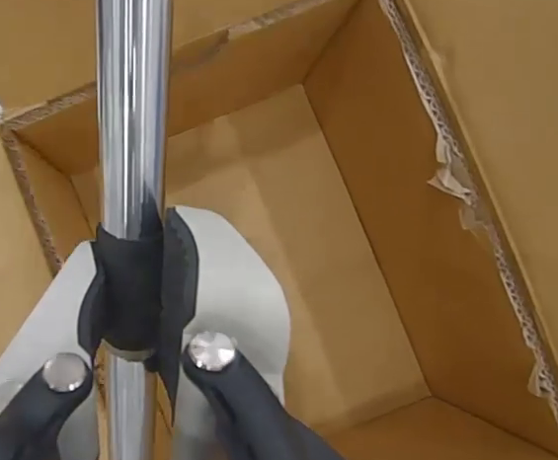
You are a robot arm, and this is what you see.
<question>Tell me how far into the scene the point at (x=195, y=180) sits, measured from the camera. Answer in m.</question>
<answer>0.400 m</answer>
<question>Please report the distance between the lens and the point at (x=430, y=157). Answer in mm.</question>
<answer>308 mm</answer>
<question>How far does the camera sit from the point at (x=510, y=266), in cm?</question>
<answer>28.5 cm</answer>
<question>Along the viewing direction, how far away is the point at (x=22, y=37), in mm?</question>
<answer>202 mm</answer>
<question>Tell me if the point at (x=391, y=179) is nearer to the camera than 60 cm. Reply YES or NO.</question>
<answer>YES</answer>
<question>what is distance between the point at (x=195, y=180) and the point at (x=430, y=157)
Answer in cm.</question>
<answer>18.2 cm</answer>
